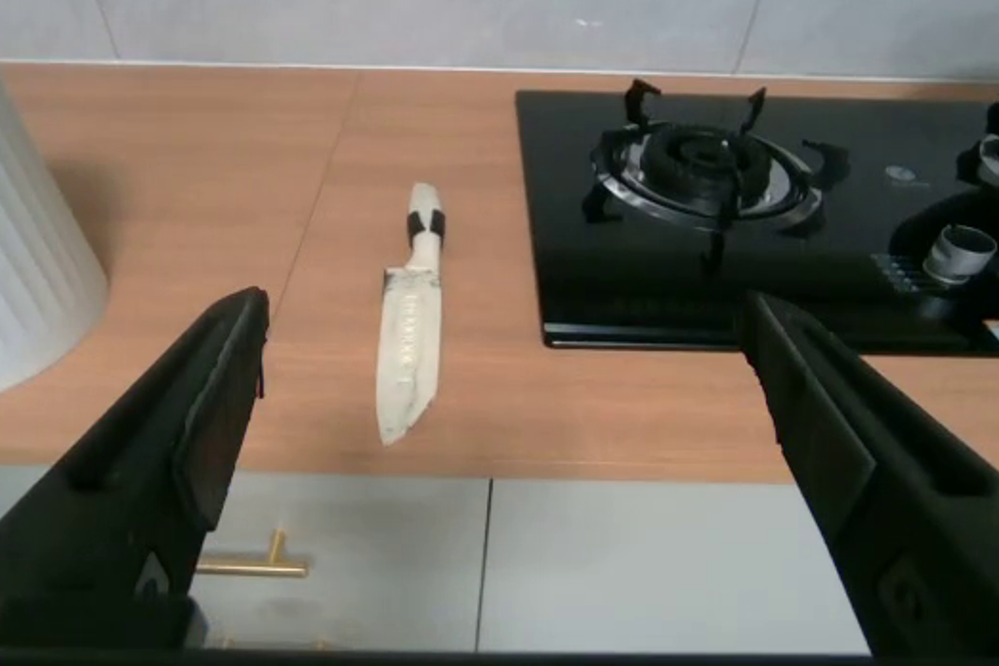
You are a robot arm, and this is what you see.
Let me know the depth of the knife. (in mm) Reply in plain English.
Seen from the camera, the knife lies at a depth of 441 mm.

From this photo, how wide is the knife? (in mm) Reply in plain English.
The breadth of the knife is about 44 mm.

